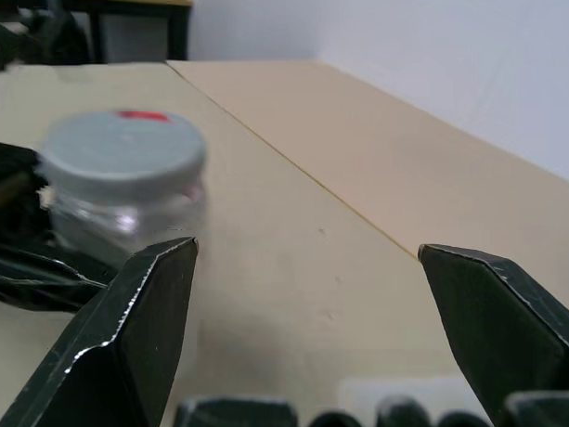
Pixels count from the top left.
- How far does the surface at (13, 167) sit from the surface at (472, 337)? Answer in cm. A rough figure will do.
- 15 centimetres.
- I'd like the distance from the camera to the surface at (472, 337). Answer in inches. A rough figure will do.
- 3 inches.
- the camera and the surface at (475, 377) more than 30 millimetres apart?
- Yep.
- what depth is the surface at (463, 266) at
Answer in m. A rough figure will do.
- 0.08 metres.
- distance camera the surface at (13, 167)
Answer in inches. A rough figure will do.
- 5 inches.
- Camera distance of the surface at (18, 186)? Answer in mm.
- 128 millimetres.
